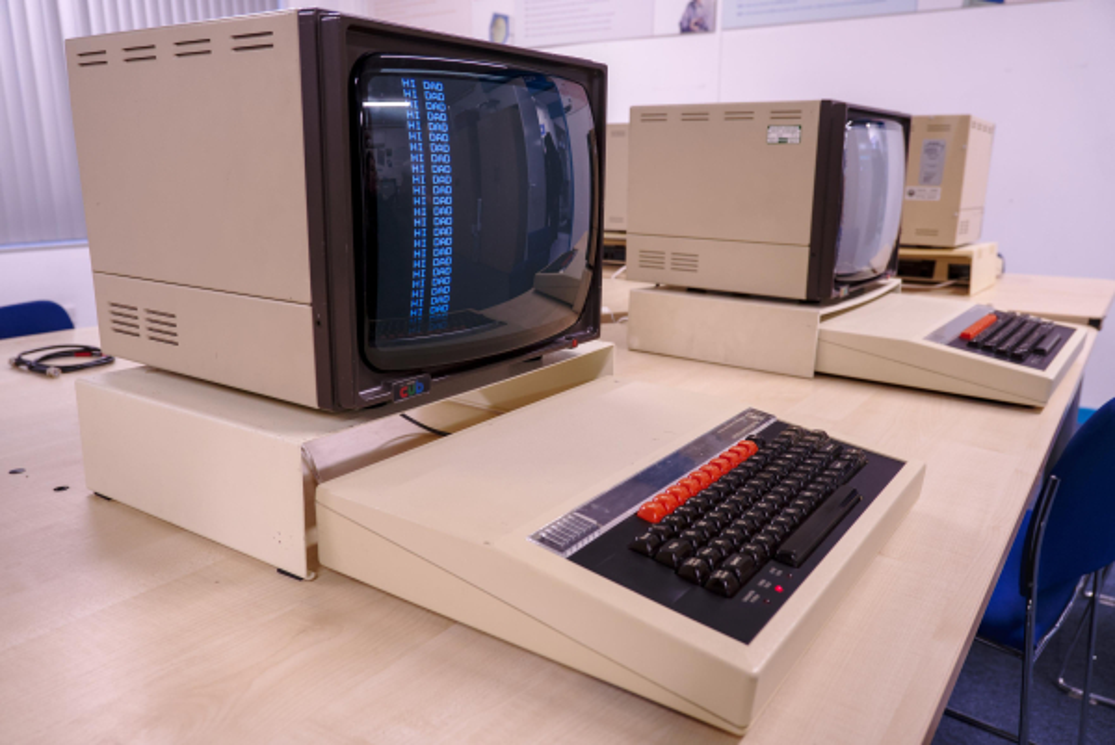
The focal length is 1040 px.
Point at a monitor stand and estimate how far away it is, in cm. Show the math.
Location: (270, 446)
Edge pixels: (88, 472), (608, 376)
Apparent span = √((608 − 88)² + (472 − 376)²) = 529 px
True span ≈ 41.5 cm
Distance from the camera = focal length × true span ÷ apparent span = 1040 × 41.5 ÷ 529 = 81.6 cm
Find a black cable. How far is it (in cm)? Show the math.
Location: (60, 353)
Edge pixels: (8, 363), (114, 357)
Apparent span = √((114 − 8)² + (363 − 357)²) = 106 px
True span ≈ 13.3 cm
Distance from the camera = focal length × true span ÷ apparent span = 1040 × 13.3 ÷ 106 = 130.5 cm
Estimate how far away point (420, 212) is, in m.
0.794
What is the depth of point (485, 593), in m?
0.689
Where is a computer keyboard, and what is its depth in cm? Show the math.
Location: (727, 521)
Edge pixels: (575, 562), (902, 465)
Apparent span = √((902 − 575)² + (562 − 465)²) = 341 px
True span ≈ 23.7 cm
Distance from the camera = focal length × true span ÷ apparent span = 1040 × 23.7 ÷ 341 = 72.3 cm
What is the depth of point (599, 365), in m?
1.068
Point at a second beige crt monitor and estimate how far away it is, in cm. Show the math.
Location: (768, 197)
Edge pixels: (630, 197), (902, 197)
Apparent span = 902 − 630 = 272 px
True span ≈ 35.2 cm
Distance from the camera = focal length × true span ÷ apparent span = 1040 × 35.2 ÷ 272 = 134.6 cm
